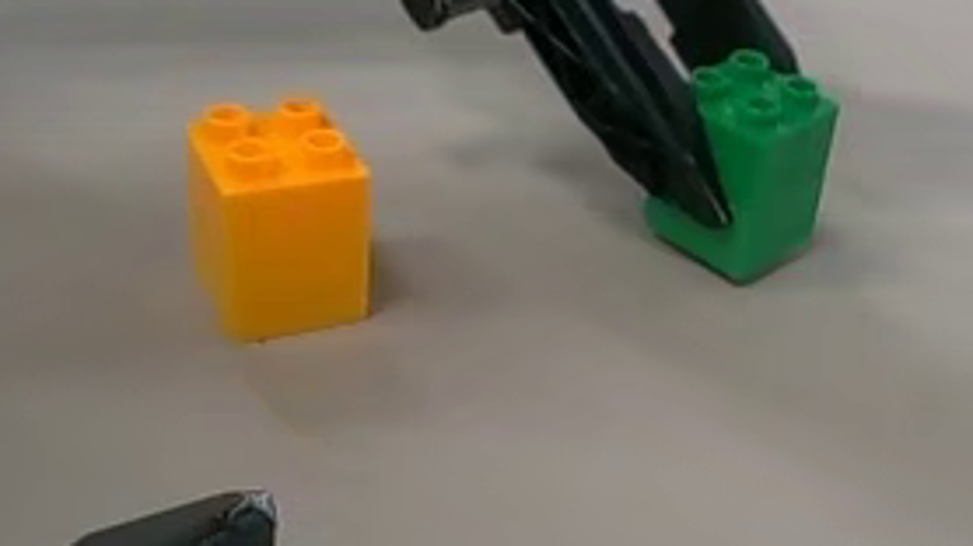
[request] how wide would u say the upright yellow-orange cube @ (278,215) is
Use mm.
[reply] 39 millimeters wide.
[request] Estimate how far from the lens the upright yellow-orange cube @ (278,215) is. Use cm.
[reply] Approximately 28.2 centimeters.
